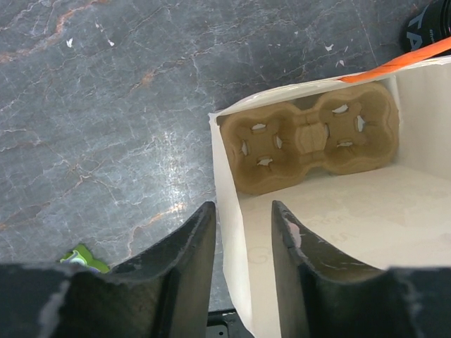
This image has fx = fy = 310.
Among the black cup at column 447, row 15 and the white paper bag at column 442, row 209, the end effector's fingertips are closer to the white paper bag.
